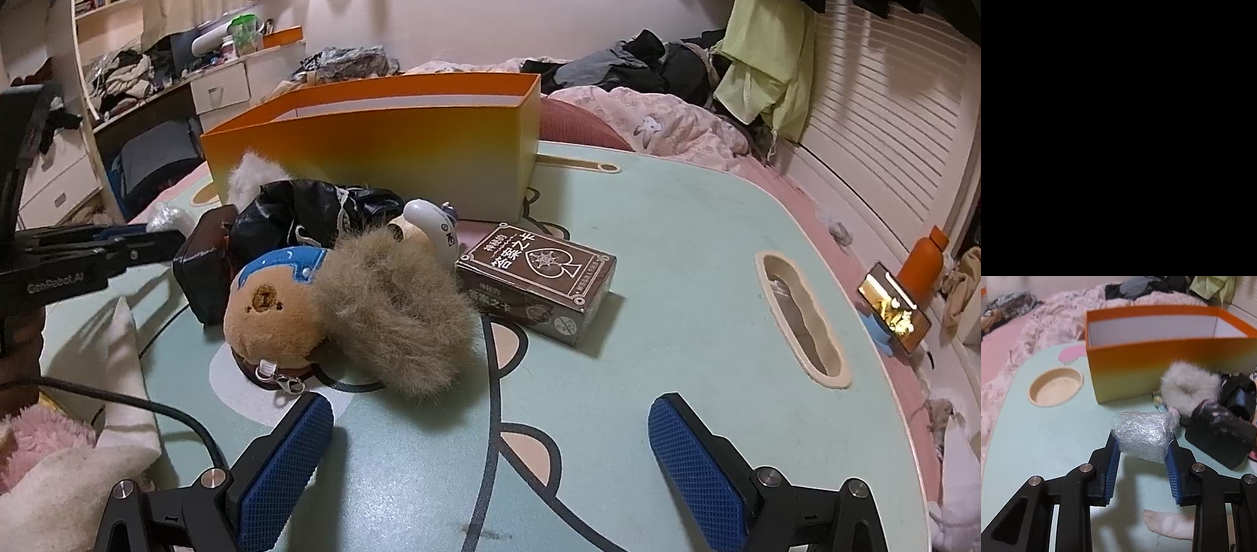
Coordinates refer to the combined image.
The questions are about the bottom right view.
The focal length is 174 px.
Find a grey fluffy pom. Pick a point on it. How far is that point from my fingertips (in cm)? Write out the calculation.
Where the fingertips would meet: at (1141, 435), depth ≈ 13.1 cm
Grey fluffy pom: at (1188, 385), depth ≈ 14.7 cm
Ahead = object depth - fingertip depth = 14.7 - 13.1 = 1.6 cm
Right of the fingertips ≈ 4.1 cm
Down from the fingertips ≈ -3.9 cm
Straight-line distance = √(ahead² + right² + down²) = √(1.6² + 4.1² + (-3.9)²) = 5.9 cm
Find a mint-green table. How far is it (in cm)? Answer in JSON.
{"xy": [1044, 441], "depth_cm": 14.7}
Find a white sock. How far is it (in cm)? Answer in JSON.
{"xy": [1170, 525], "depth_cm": 9.3}
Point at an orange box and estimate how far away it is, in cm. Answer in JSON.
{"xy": [1170, 351], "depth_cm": 16.5}
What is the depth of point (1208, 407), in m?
0.130
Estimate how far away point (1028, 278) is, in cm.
93.4
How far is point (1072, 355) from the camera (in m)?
0.262
